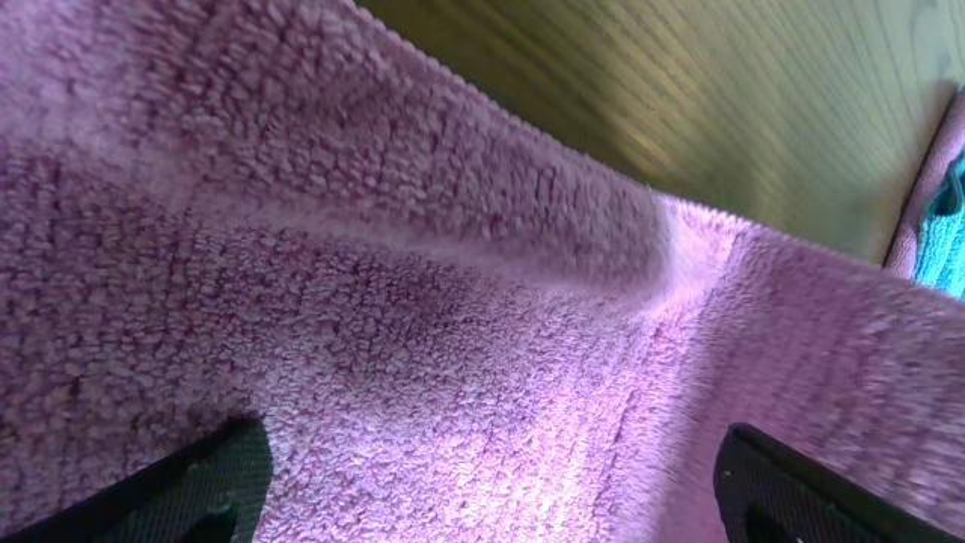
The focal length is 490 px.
### How far must the arm move sideways so the gripper is aligned with the blue cloth at pixel (x=940, y=264)? I need it in cm.
33.0 cm right

### How far ahead, along the approach direction, is the blue cloth at pixel (x=940, y=264) from the gripper fingers? I need it in cm.
24.9 cm

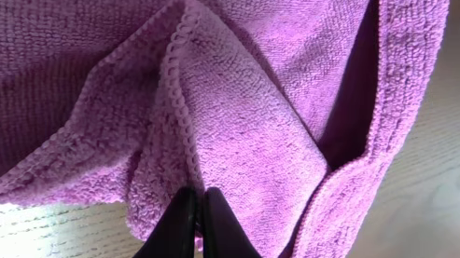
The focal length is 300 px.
### How far must the arm move sideways so the gripper is aligned with the purple cloth at pixel (x=155, y=60)? I need it in cm.
1.3 cm left

### How far ahead, along the approach direction, is the purple cloth at pixel (x=155, y=60) from the gripper fingers? I need it in cm.
3.1 cm

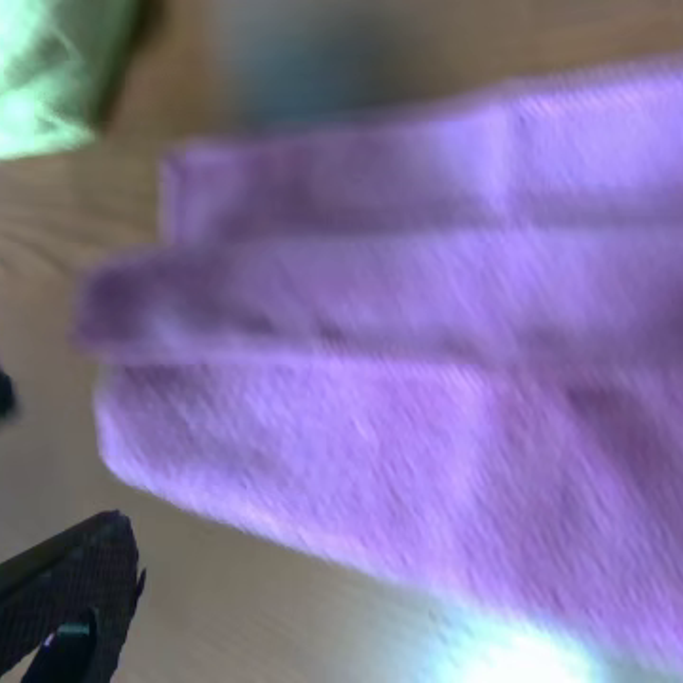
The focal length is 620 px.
### How far must the arm move sideways so the gripper is aligned with the purple cloth at pixel (x=539, y=323)? I need it in cm.
3.1 cm right

### How far ahead, along the approach direction, is the purple cloth at pixel (x=539, y=323) from the gripper fingers? I need it in cm.
8.2 cm

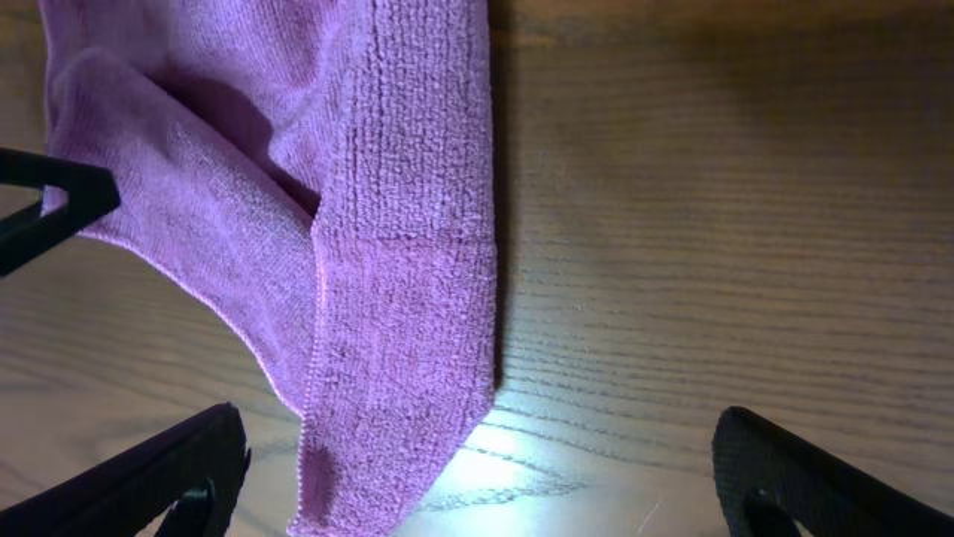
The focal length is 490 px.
### How far must the arm move sideways so the gripper is aligned with the purple cloth at pixel (x=279, y=118)? I need it in cm.
8.5 cm left

### How far ahead, along the approach direction, is the purple cloth at pixel (x=279, y=118) from the gripper fingers? I need it in cm.
14.4 cm

